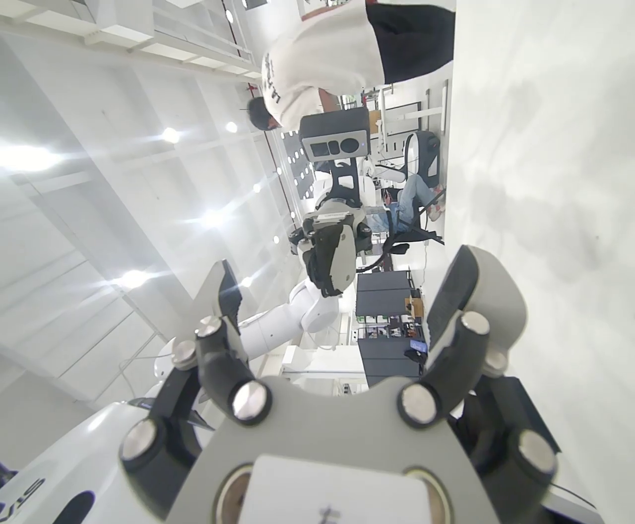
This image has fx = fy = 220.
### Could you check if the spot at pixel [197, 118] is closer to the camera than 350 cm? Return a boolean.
false

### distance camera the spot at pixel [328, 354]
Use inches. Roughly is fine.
Roughly 198 in.

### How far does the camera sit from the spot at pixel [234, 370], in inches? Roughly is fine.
Looks like 3 in.

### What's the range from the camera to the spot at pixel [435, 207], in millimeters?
That's 2443 mm.

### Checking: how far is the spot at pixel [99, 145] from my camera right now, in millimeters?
Somewhere near 3111 mm.

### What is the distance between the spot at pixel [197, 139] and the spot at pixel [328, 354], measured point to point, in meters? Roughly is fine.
Around 5.29 m.

